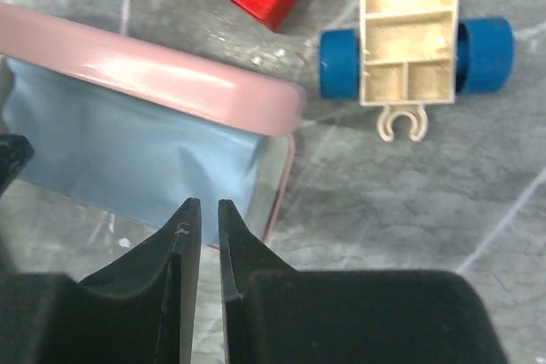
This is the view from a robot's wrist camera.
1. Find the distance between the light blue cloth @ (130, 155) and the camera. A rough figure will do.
~193 millimetres.
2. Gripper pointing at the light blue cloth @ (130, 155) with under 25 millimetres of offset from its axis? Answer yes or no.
No.
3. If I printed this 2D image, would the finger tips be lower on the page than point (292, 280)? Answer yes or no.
No.
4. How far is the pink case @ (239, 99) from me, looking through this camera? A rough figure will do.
~98 millimetres.
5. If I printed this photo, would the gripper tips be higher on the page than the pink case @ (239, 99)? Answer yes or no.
No.
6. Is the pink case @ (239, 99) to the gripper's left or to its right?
Right.
